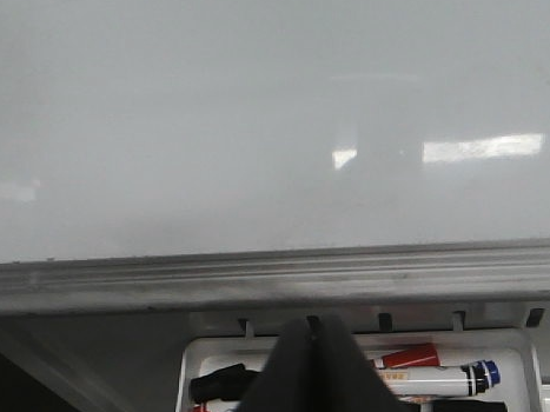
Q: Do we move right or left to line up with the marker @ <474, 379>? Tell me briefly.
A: To center on the marker @ <474, 379>, the arm must translate right.
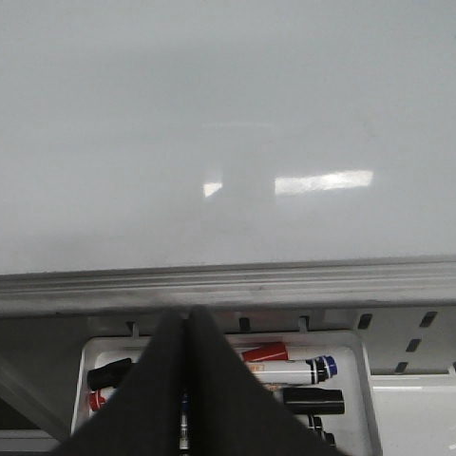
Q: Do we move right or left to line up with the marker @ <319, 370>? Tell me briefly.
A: To center on the marker @ <319, 370>, the arm must translate right.
